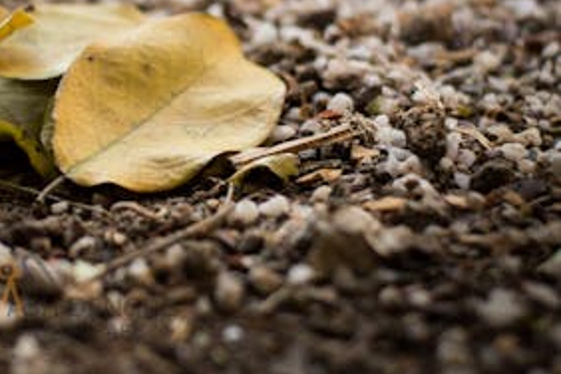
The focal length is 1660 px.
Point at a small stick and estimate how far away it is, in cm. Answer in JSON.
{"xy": [176, 237], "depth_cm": 37.5}
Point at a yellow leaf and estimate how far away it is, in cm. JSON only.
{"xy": [162, 104], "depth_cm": 40.6}
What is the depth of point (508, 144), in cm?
39.7
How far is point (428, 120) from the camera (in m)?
0.40
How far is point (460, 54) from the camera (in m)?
0.45
